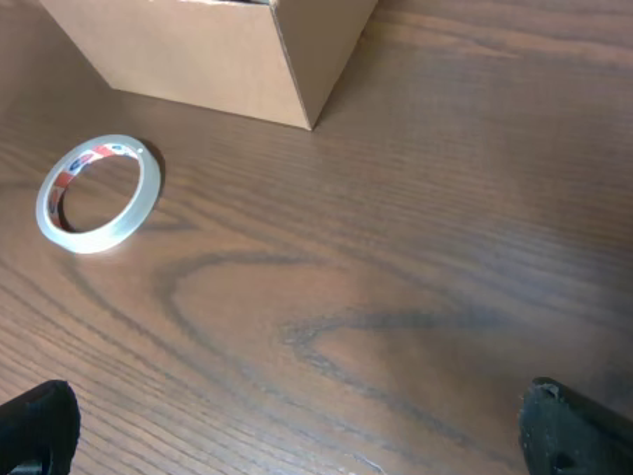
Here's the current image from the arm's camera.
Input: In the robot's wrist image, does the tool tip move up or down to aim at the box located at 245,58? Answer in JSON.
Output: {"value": "up"}
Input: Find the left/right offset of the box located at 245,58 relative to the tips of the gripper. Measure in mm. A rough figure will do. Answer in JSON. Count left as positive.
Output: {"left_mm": 32}
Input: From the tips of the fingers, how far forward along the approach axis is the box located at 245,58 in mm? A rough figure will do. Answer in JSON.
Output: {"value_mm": 227}
